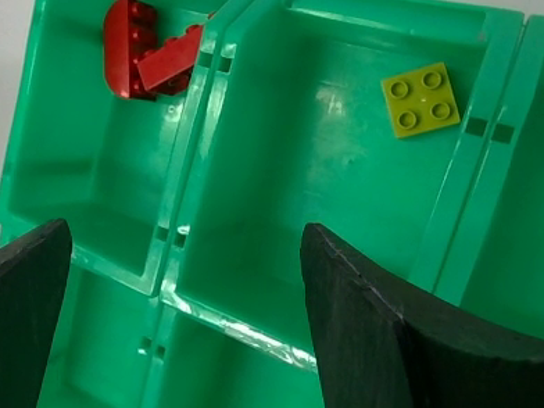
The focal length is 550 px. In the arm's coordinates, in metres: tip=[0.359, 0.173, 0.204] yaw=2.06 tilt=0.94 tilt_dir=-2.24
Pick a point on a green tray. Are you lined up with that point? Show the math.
Green tray: at (181, 394)
Where the gripper would land if it went straight down: (348, 187)
Gap right in the picture ≈ -0.085 m
Gap up in the picture ≈ -0.124 m
Picture right, in the arm's axes = (cos(yaw), sin(yaw)) = (cos(2.06), sin(2.06)) = (-0.470, 0.883)
Picture up, in the arm's axes = (-sin(yaw), cos(yaw)) = (-0.883, -0.470)
Move = gap right × picture right + gap up × picture up = -0.085 × (-0.470, 0.883) + (-0.124) × (-0.883, -0.470) = (0.149, -0.017) m
Target = tip + move = (0.359, 0.173) + (0.149, -0.017) = (0.508, 0.156) m
Length of the move = √(0.149² + (-0.017)²) = 0.150 m
Lined up (within 0.02 m)? 0.150 ≥ 0.02, so no
